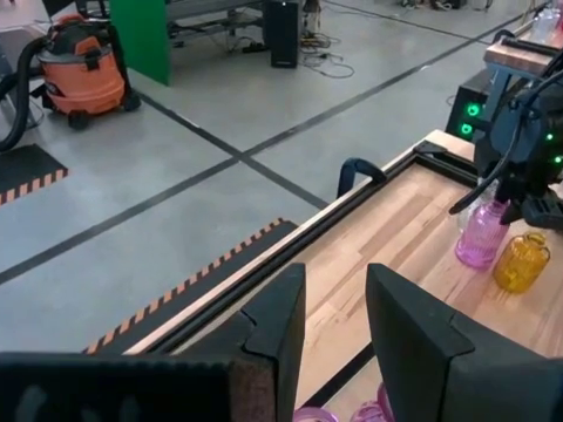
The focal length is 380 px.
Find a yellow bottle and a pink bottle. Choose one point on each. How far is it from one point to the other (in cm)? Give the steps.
Yellow bottle: pixel (523, 259), depth ≈ 57.5 cm
Pink bottle: pixel (482, 236), depth ≈ 61.6 cm
Gap across the image ≈ 5.5 cm
Depth gap = 61.6 - 57.5 = 4.1 cm
Total distance = √(gap across the image² + depth gap²) = √(5.5² + 4.1²) = 6.9 cm
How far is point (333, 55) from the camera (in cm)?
394.5
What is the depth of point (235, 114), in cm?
288.7
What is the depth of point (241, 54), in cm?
381.8
